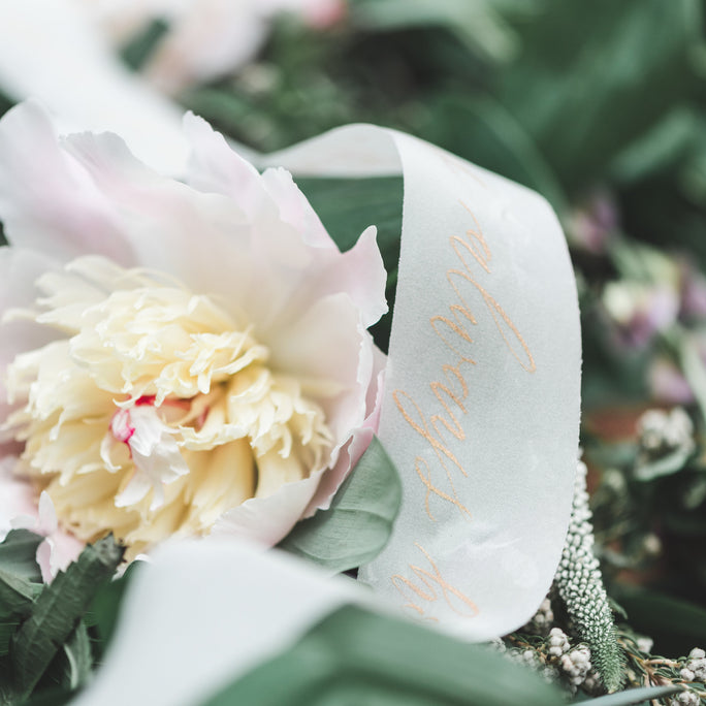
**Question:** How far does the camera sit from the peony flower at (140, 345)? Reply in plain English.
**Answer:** It's 25.9 cm away.

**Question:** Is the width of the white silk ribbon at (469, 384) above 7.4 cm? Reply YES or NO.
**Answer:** NO.

